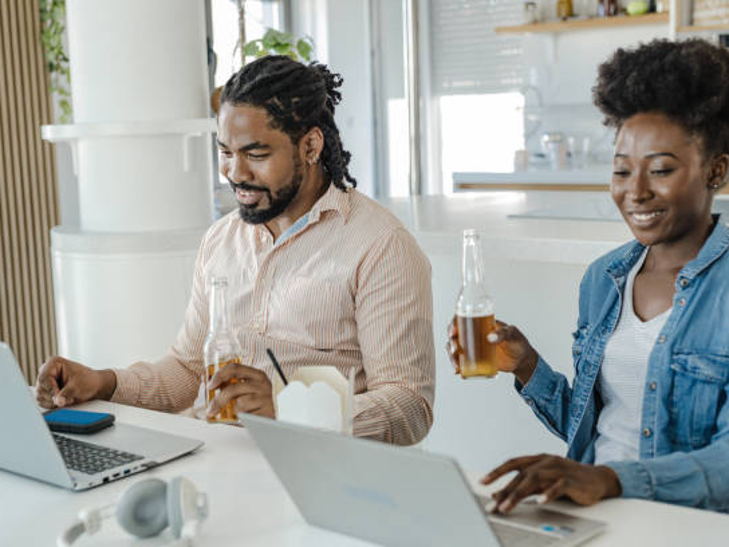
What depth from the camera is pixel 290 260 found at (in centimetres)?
197

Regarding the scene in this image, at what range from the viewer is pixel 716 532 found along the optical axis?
1.12 meters

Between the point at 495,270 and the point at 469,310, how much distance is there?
1.18 metres

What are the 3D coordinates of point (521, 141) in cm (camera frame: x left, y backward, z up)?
(-105, -660, 88)

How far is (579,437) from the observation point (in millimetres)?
1648

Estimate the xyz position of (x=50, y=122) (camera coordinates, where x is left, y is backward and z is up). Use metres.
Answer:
(1.45, -4.54, 0.69)

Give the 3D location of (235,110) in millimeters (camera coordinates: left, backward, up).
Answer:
(253, -1937, 319)

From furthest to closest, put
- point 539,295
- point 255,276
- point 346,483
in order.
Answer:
1. point 539,295
2. point 255,276
3. point 346,483

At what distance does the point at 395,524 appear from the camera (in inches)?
41.9

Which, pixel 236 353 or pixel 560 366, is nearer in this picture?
pixel 236 353

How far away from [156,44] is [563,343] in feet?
4.76

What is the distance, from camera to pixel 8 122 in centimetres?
438

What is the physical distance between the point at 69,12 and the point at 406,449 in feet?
7.88

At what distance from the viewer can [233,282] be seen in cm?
205

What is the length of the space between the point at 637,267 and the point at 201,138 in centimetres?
173

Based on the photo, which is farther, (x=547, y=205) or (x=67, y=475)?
(x=547, y=205)

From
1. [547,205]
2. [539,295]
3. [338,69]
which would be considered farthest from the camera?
[338,69]

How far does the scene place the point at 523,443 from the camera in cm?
269

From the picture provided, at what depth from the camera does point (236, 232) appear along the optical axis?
2.10 metres

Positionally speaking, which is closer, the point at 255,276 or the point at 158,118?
the point at 255,276

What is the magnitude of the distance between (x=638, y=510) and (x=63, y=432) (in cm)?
94

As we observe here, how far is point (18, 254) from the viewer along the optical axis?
14.6 feet

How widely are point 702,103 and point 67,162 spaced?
3743mm
